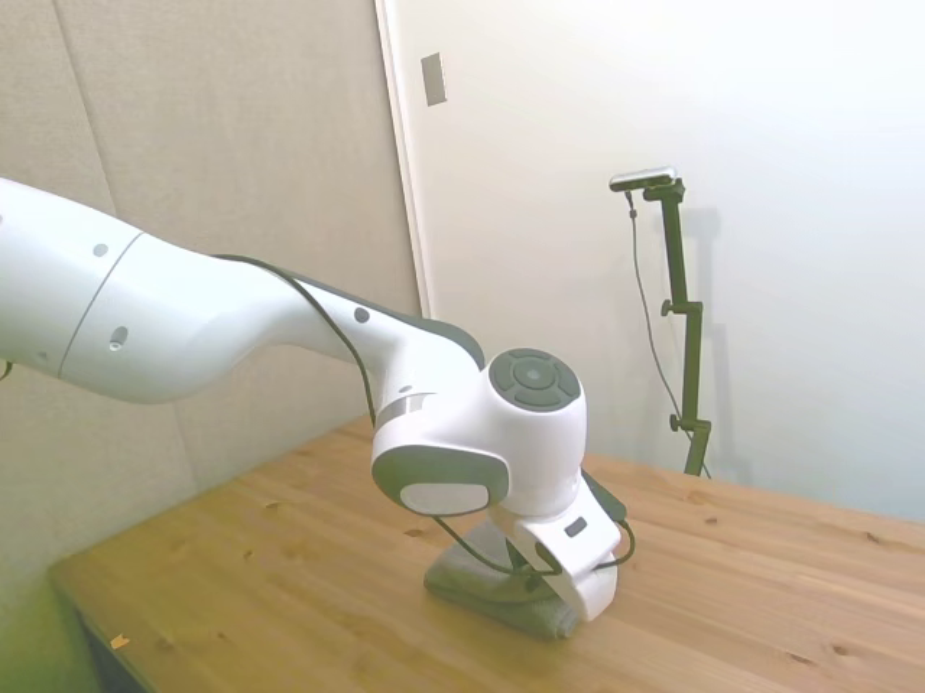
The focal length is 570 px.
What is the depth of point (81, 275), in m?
0.328
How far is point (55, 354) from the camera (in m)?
0.336
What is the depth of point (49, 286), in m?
0.322
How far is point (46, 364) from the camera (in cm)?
34.4
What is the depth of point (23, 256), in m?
0.317
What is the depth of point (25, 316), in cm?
32.2
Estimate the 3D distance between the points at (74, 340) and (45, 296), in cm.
3.0
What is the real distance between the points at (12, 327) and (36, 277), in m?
0.033
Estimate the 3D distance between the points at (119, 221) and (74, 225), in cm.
3.1
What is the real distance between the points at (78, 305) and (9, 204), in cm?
6.9
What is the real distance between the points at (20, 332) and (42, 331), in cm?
1.2
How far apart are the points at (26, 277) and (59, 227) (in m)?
0.035
